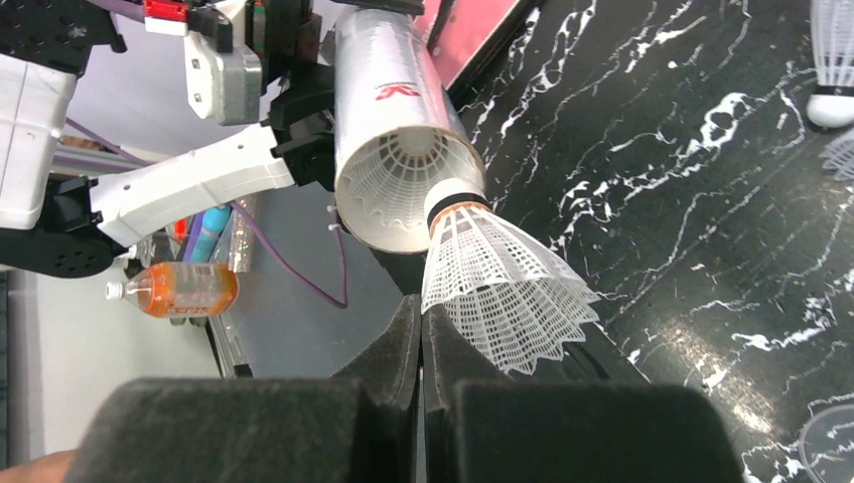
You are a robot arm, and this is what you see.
(1) How wide is the orange bottle near x=176, y=290 where the fingers would close on it? Measure in cm.
Solution: ~10.0 cm
(2) I'd like the distance from the camera to the orange bottle near x=176, y=290. Measure in cm.
Solution: ~74.7 cm
(3) What's the range from the camera to the white shuttlecock near x=504, y=292? Measure in cm.
Solution: ~15.0 cm
